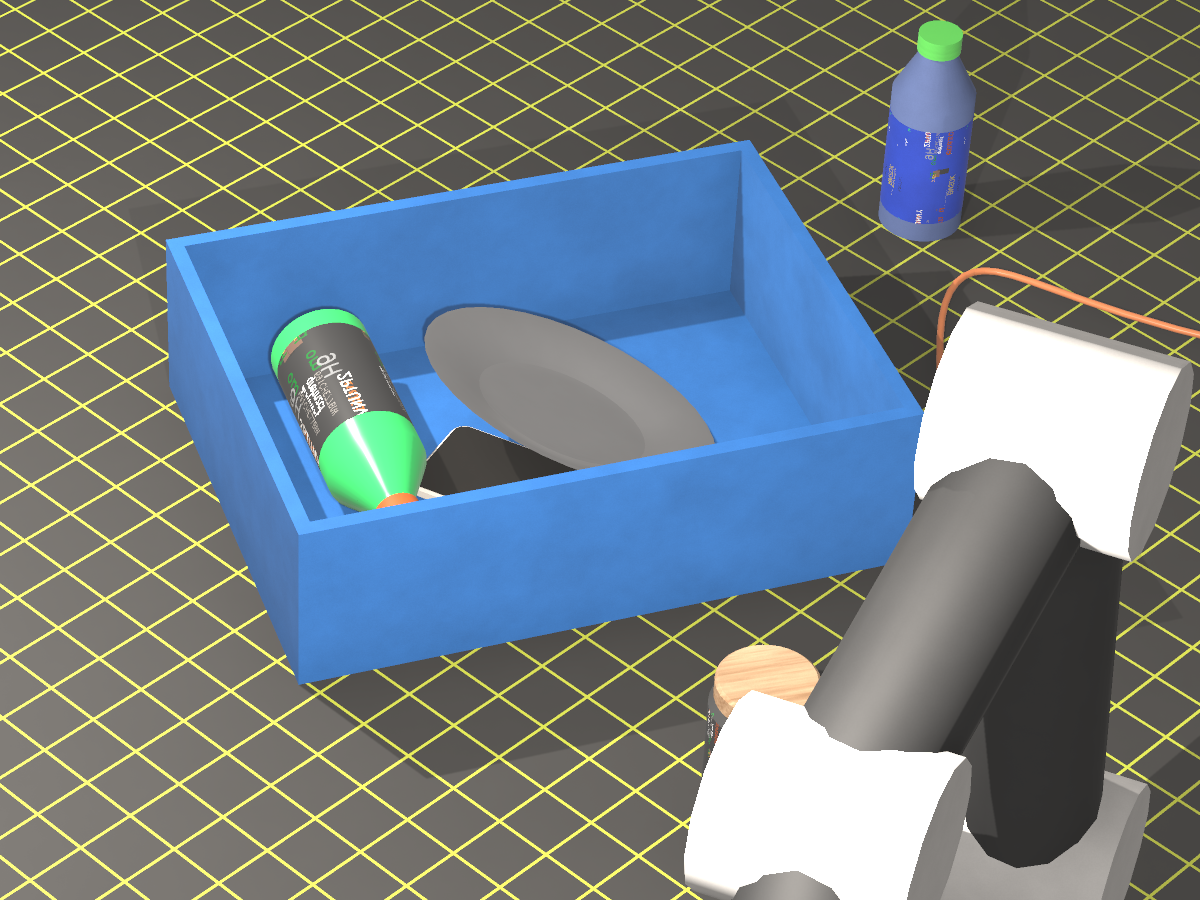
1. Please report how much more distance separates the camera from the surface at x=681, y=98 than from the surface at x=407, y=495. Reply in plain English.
Roughly 0.43 meters.
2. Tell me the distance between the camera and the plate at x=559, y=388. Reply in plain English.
The depth is 2.76 meters.
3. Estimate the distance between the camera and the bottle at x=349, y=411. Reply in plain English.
That's 2.66 meters.
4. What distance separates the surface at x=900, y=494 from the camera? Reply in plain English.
Estimated at 2.64 meters.
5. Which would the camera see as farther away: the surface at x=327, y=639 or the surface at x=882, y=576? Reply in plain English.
The surface at x=327, y=639 lies farther out.
